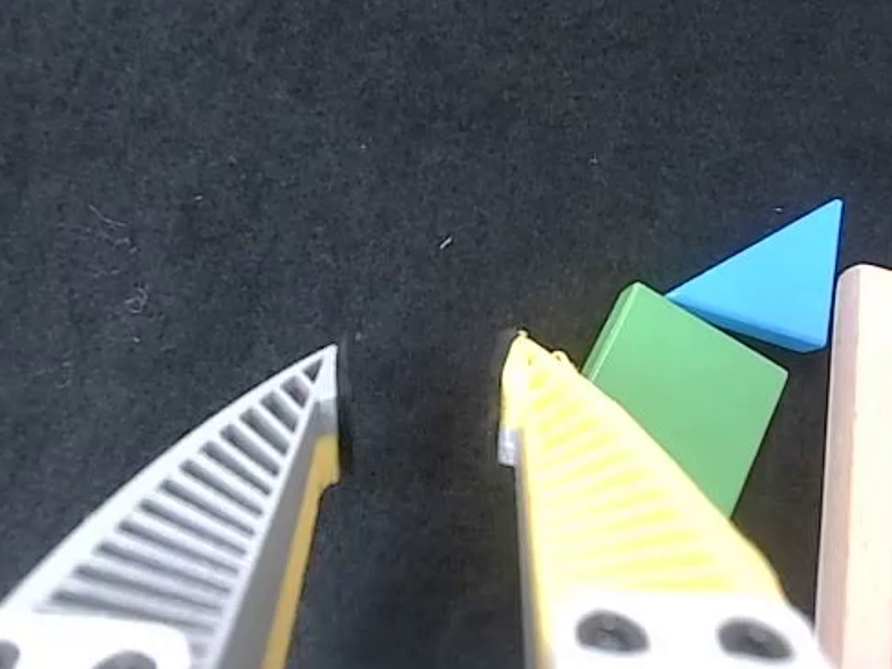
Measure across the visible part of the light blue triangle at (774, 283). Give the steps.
Real size ≈ 2.4 cm
Edge pixels: (753, 246), (811, 349)
Apparent size = √((811 − 753)² + (349 − 246)²) = 118 px
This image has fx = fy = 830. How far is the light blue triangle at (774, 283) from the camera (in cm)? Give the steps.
Distance from the camera = focal length × real size ÷ apparent size = 830 × 2.4 ÷ 118 = 16.9 cm
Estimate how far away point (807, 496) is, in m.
0.17
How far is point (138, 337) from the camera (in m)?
0.16
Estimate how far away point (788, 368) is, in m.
0.17
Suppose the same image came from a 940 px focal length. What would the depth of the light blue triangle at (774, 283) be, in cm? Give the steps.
Distance from the camera = focal length × real size ÷ apparent size = 940 × 2.4 ÷ 118 = 19.1 cm
